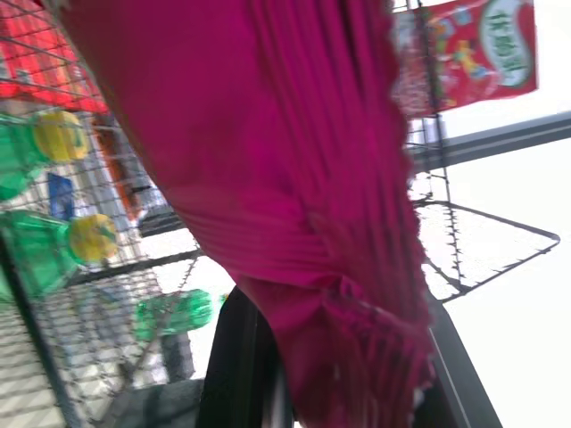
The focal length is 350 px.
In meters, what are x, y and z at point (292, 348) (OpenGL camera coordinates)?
(0.002, -0.026, -0.068)

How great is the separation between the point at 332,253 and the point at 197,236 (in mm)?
27

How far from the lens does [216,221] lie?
0.226ft

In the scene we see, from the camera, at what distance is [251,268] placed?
6.9 cm

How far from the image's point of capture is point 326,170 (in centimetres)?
6.2

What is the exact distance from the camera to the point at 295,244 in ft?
0.21

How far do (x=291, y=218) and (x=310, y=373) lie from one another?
0.099 ft

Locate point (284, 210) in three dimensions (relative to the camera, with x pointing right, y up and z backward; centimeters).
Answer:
(0.1, 0.0, -6.5)

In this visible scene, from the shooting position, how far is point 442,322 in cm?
6.3

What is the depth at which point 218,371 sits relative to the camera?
2.45 inches

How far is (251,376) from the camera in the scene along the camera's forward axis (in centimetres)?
6.1

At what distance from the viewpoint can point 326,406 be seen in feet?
0.22

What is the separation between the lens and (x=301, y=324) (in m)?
0.07

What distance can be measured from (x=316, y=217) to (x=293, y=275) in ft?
0.04

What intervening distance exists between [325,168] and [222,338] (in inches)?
1.45

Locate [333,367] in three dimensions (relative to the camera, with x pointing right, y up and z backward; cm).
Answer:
(1.0, -3.0, -6.7)
